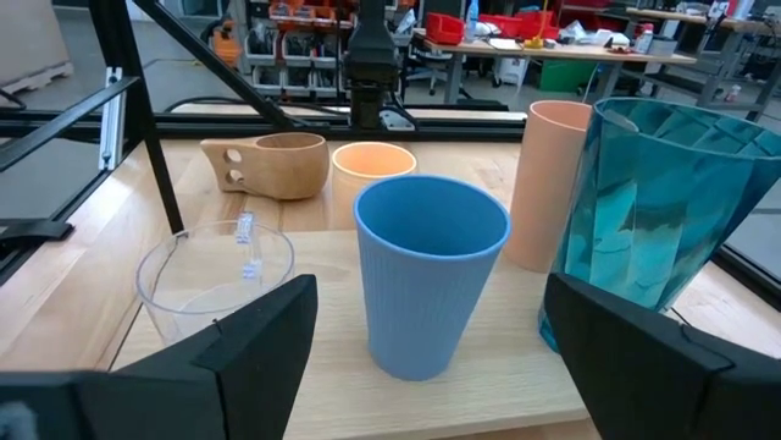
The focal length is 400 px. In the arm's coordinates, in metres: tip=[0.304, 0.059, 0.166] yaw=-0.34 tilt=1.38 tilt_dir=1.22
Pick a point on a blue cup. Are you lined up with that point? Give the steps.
Blue cup: at (432, 224)
Where the gripper would land if lowered vertically: below the image
Gap right in the image ≈ 0.017 m
Gap up in the image ≈ 0.128 m
Image right, in the arm's axes = (cos(yaw), sin(yaw)) = (cos(-0.34), sin(-0.34)) = (0.943, -0.333)
Image up, in the arm's axes = (-sin(yaw), cos(yaw)) = (0.333, 0.943)
Move = gap right × image right + gap up × image up = 0.017 × (0.943, -0.333) + 0.128 × (0.333, 0.943) = (0.059, 0.115) m
Target = tip + move = (0.304, 0.059) + (0.059, 0.115) = (0.363, 0.174) m
Distance to move = √(0.059² + 0.115²) = 0.129 m
Lined up (within 0.02 m)? 0.129 ≥ 0.02, so no
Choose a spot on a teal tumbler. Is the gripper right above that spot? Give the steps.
Teal tumbler: at (679, 170)
Where the gripper would land if lowered vertically: below the image
Gap right in the image ≈ 0.116 m
Gap up in the image ≈ 0.076 m
Image right, in the arm's axes = (cos(yaw), sin(yaw)) = (cos(-0.34), sin(-0.34)) = (0.943, -0.333)
Image up, in the arm's axes = (-sin(yaw), cos(yaw)) = (0.333, 0.943)
Move = gap right × image right + gap up × image up = 0.116 × (0.943, -0.333) + 0.076 × (0.333, 0.943) = (0.135, 0.033) m
Target = tip + move = (0.304, 0.059) + (0.135, 0.033) = (0.439, 0.092) m
Distance to move = √(0.135² + 0.033²) = 0.139 m
Lined up (within 0.02 m)? 0.139 ≥ 0.02, so no
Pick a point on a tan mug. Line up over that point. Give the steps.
Tan mug: at (272, 165)
Where the gripper would land if lowered vertically: below the image
Gap right in the image ≈ -0.146 m
Gap up in the image ≈ 0.342 m
Image right, in the arm's axes = (cos(yaw), sin(yaw)) = (cos(-0.34), sin(-0.34)) = (0.943, -0.333)
Image up, in the arm's axes = (-sin(yaw), cos(yaw)) = (0.333, 0.943)
Move = gap right × image right + gap up × image up = -0.146 × (0.943, -0.333) + 0.342 × (0.333, 0.943) = (-0.024, 0.371) m
Target = tip + move = (0.304, 0.059) + (-0.024, 0.371) = (0.280, 0.430) m
Distance to move = √((-0.024)² + 0.371²) = 0.372 m
Lined up before the move (within 0.02 m)? 0.372 ≥ 0.02, so no
